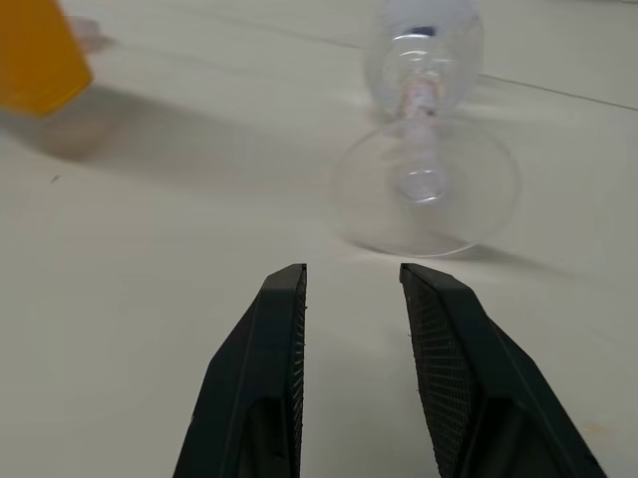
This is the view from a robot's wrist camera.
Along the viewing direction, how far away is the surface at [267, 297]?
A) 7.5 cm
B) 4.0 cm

A

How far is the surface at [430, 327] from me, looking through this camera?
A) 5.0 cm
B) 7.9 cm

B

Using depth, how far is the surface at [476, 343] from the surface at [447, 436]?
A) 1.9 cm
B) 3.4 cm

A

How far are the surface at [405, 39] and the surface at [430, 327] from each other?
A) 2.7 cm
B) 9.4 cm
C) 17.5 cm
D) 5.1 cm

C

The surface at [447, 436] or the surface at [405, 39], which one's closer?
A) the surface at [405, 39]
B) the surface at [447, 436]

B

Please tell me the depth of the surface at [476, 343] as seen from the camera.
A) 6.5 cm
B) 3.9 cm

A

